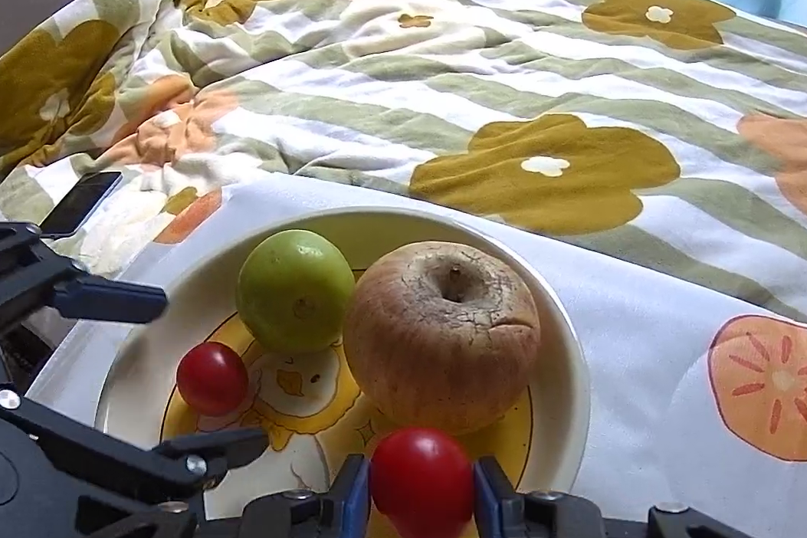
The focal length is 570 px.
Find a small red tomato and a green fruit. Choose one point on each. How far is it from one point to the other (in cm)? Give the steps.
Small red tomato: pixel (212, 378), depth ≈ 22.7 cm
Green fruit: pixel (295, 289), depth ≈ 22.9 cm
Difference in the image plane ≈ 5.1 cm
Depth difference = 22.9 - 22.7 = 0.2 cm
Straight-line distance = √(difference in the image plane² + depth difference²) = √(5.1² + 0.2²) = 5.1 cm
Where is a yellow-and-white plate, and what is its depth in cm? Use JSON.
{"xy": [567, 354], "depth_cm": 20.8}
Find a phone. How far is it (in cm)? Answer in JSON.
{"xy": [84, 201], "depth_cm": 69.8}
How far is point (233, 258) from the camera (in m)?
0.267
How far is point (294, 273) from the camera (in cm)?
23.0
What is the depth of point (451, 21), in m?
0.879
